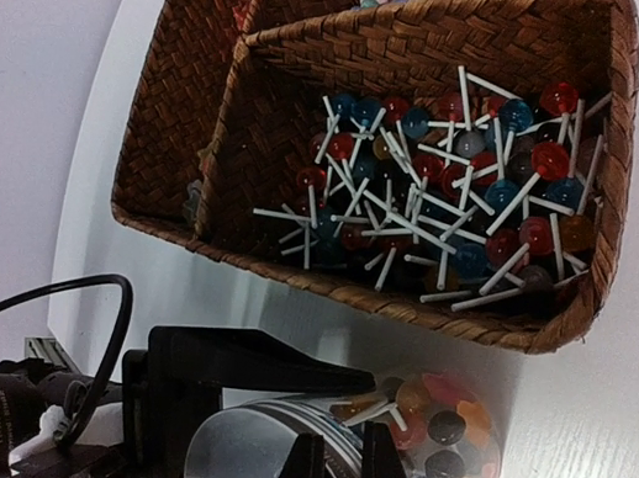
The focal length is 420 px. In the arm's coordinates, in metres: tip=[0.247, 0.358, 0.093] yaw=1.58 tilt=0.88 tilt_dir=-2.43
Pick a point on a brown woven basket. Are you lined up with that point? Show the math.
Brown woven basket: pixel (236, 91)
Going straight down, the gripper lands at: (355, 440)
Offset right in the image ≈ -0.071 m
Offset up in the image ≈ 0.129 m
Image right, in the arm's axes = (cos(yaw), sin(yaw)) = (cos(1.58), sin(1.58)) = (-0.009, 1.000)
Image up, in the arm's axes = (-sin(yaw), cos(yaw)) = (-1.000, -0.009)
Move = offset right × image right + offset up × image up = -0.071 × (-0.009, 1.000) + 0.129 × (-1.000, -0.009) = (-0.128, -0.072) m
Target = tip + move = (0.247, 0.358) + (-0.128, -0.072) = (0.119, 0.286) m
Distance to move = √((-0.128)² + (-0.072)²) = 0.147 m
Lined up (within 0.02 m)? 0.147 ≥ 0.02, so no
